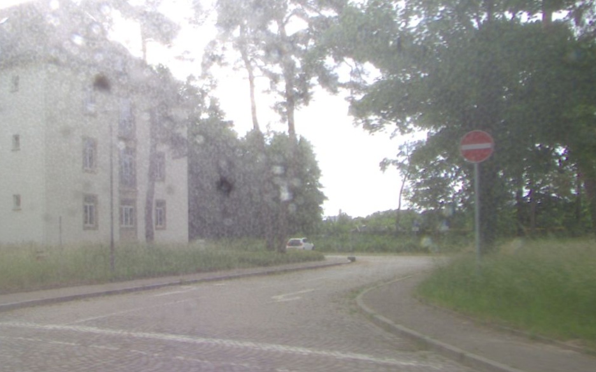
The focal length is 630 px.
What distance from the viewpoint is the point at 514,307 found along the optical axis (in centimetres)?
1072

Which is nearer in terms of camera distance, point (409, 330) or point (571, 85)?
point (409, 330)

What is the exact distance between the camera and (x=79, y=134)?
3794 centimetres

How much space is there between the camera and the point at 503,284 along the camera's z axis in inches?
437

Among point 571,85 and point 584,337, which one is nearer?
point 584,337

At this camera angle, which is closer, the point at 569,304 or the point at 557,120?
the point at 569,304

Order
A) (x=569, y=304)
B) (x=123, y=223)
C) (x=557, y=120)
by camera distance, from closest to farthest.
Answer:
1. (x=569, y=304)
2. (x=557, y=120)
3. (x=123, y=223)

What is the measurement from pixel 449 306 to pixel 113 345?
22.7 feet

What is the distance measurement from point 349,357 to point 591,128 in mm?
12729

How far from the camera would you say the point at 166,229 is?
47.0m

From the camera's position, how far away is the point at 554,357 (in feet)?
26.8

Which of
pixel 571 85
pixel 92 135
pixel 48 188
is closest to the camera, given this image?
pixel 571 85

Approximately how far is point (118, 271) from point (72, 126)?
65.1ft

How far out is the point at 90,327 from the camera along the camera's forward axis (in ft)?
32.9

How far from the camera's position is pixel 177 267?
23646mm

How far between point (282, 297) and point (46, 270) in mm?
7313

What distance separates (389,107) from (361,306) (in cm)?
509

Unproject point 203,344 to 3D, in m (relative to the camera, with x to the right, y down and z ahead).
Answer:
(-1.35, 2.18, 8.73)

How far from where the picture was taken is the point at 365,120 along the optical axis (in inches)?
780

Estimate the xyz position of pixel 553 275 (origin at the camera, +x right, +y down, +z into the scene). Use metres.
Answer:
(3.58, 1.27, 9.82)

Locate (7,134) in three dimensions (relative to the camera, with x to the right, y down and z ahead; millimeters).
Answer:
(-17718, -3187, 36205)

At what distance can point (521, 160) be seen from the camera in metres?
17.4

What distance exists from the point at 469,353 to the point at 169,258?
57.2ft
